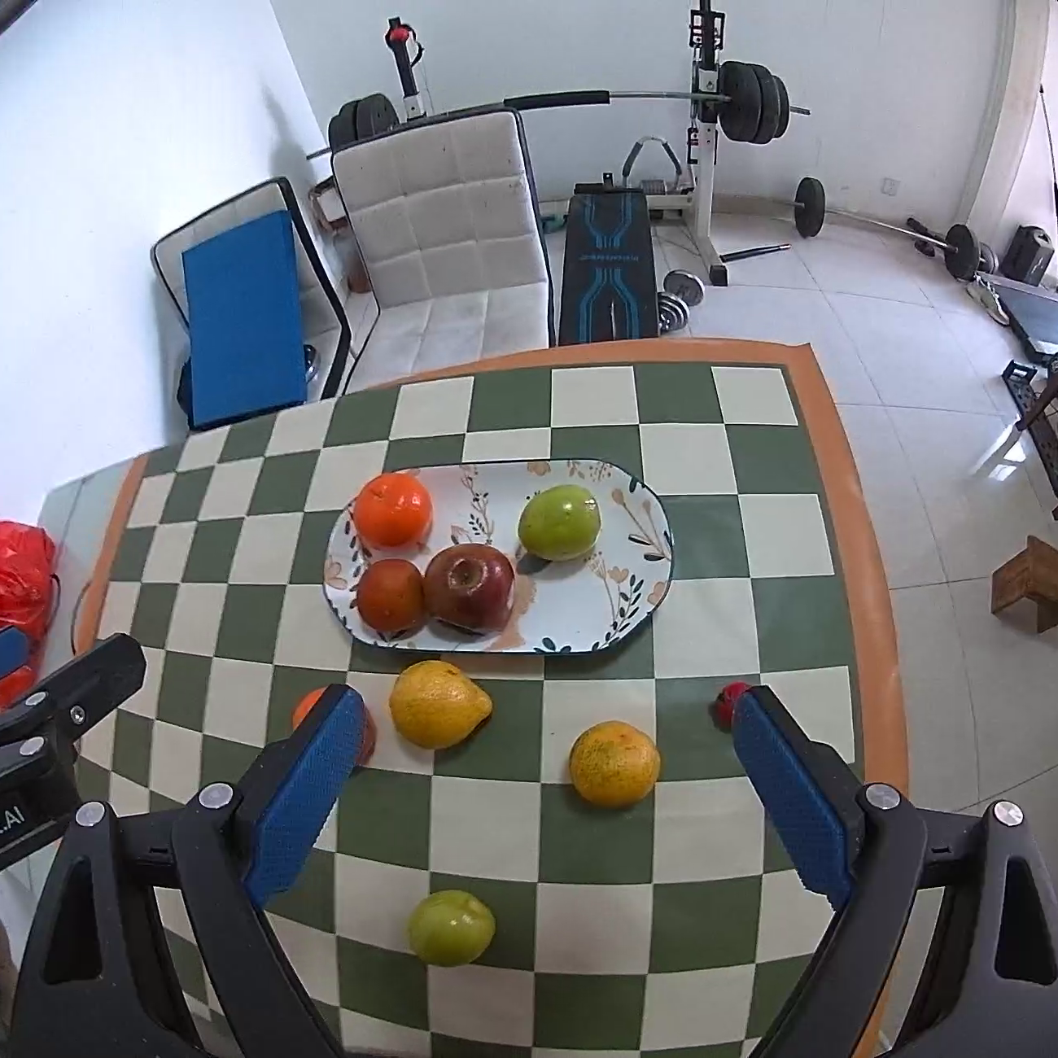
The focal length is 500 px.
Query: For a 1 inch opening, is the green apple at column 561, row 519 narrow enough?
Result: No
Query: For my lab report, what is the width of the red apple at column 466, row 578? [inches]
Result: The breadth of the red apple at column 466, row 578 is about 2.4 inches.
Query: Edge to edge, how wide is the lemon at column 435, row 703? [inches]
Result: For the lemon at column 435, row 703, the width is 2.4 inches.
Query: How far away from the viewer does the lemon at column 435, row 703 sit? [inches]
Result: The estimated depth of the lemon at column 435, row 703 from the camera is 12.2 inches.
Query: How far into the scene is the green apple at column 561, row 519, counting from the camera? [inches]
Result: The distance between the camera and the green apple at column 561, row 519 comes out to 13.9 inches.
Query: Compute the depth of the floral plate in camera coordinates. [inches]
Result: The picture puts the floral plate at a depth of 14.6 inches.
